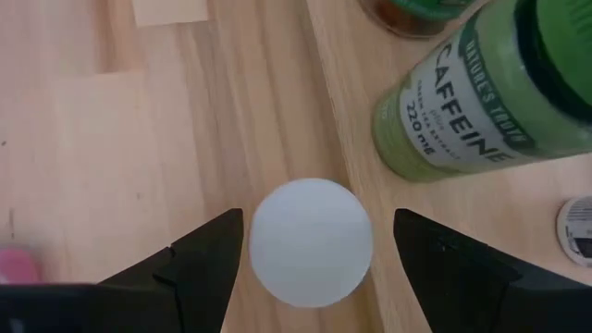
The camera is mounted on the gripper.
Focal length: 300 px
end effector lateral offset to the green caffeine bottle: 3.9 centimeters to the right.
the cap seen at 564,15 offset from fingertips: 4.1 centimeters to the right, 6.3 centimeters up, 3.3 centimeters back.
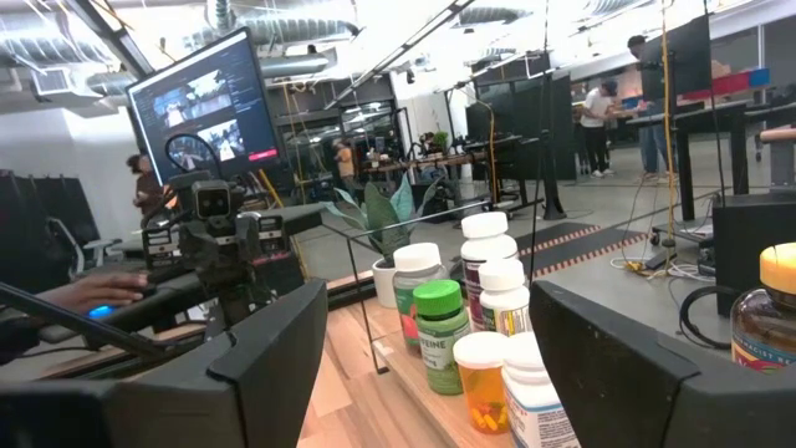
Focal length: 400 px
end effector lateral offset to the white cap seen at 485,224: 8.9 centimeters to the right.
the bottle seen at 443,322 offset from fingertips: 3.1 centimeters to the right, 14.7 centimeters down, 20.5 centimeters forward.
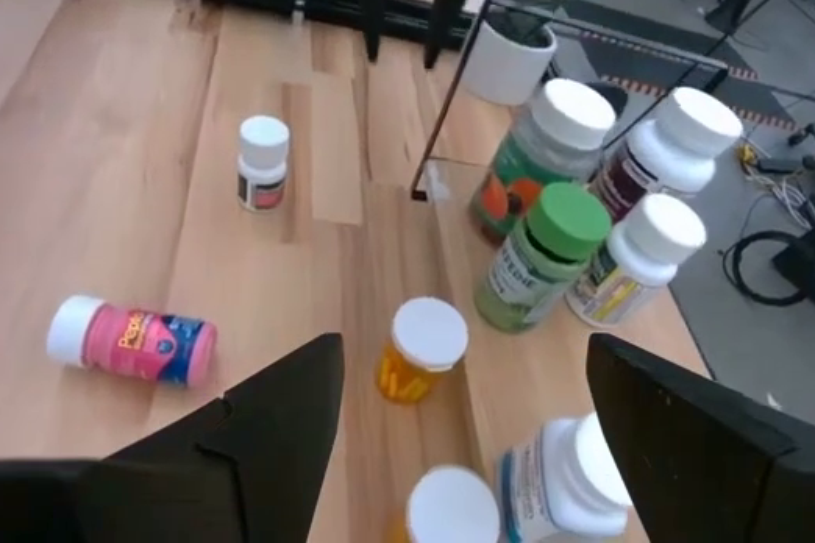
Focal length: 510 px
end effector lateral offset to the pink bottle seen at 144,345: 16.0 centimeters to the left.
